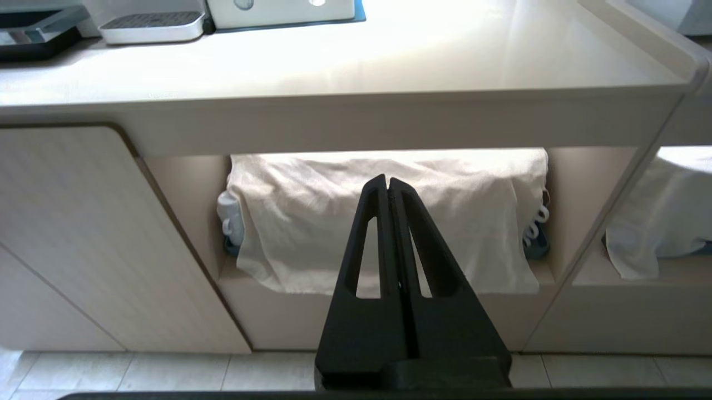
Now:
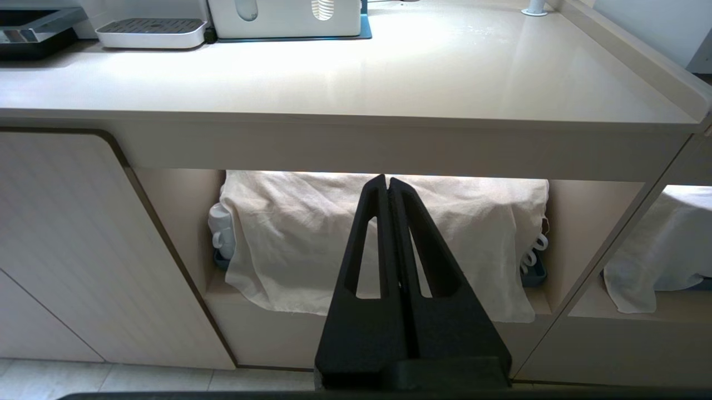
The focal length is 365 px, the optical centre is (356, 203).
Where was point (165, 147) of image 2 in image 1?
[172, 135]
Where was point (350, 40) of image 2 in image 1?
[345, 23]
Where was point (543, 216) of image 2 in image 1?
[543, 189]
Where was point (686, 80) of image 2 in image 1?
[676, 42]
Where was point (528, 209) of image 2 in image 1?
[528, 181]
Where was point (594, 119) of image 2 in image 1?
[585, 85]
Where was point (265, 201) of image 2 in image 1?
[270, 187]
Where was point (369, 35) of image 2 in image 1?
[363, 17]
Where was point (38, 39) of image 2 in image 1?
[44, 39]
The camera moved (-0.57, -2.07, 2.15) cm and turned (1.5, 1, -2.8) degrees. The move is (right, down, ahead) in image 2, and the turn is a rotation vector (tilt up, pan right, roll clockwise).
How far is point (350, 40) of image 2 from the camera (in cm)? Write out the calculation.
In image 1: (345, 23)
Lens distortion: small
Corrected for the turn = (345, 23) rotated by (-1.5, -1, 2.8) degrees = (347, 34)
Parallax in y = 34 - 40 = -6 px, too small to triangulate
Estimated depth ≈ 69.4 cm
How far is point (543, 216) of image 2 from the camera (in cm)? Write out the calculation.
In image 1: (543, 189)
Lens distortion: small
Corrected for the turn = (543, 189) rotated by (-1.5, -1, 2.8) degrees = (535, 208)
Parallax in x = 535 - 543 = -8 px, too small to triangulate
Estimated depth ≈ 79.2 cm
